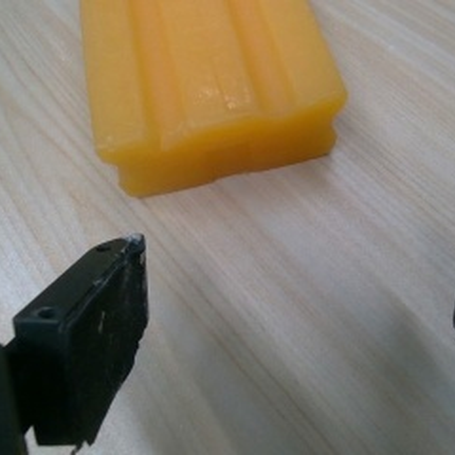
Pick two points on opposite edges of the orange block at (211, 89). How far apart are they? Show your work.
Real span ≈ 7.1 cm
Opposite edges: (89, 100), (340, 79)
Span in the image = sqrt((340 - 89)^2 + (100 - 79)^2) = 252 px
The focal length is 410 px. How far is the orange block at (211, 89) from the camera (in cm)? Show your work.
Depth = focal length * real span / span in the image = 410 * 7.1 / 252 = 11.6 cm
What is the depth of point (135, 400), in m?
0.113
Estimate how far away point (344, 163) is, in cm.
13.8
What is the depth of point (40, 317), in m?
0.060
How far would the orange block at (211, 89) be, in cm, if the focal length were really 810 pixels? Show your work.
Depth = focal length * real span / span in the image = 810 * 7.1 / 252 = 22.8 cm
